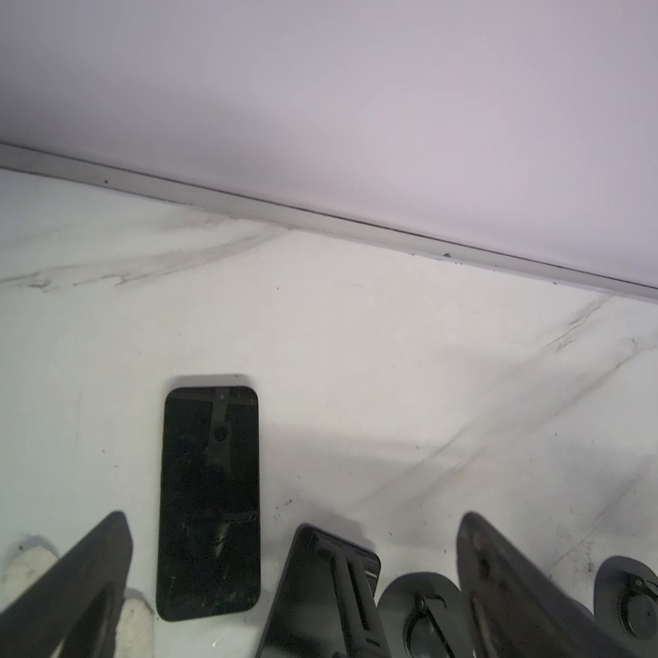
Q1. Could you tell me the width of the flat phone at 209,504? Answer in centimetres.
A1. 7.2 cm

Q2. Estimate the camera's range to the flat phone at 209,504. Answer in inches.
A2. 10.8 in

